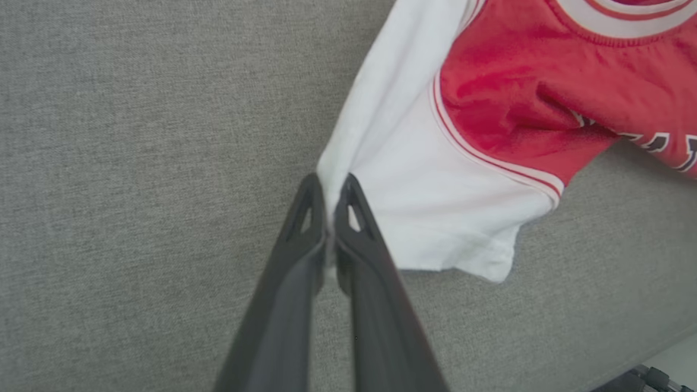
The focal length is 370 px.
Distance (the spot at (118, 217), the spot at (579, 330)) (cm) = 24.9
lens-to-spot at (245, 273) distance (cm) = 16.6
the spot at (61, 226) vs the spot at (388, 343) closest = spot at (388, 343)
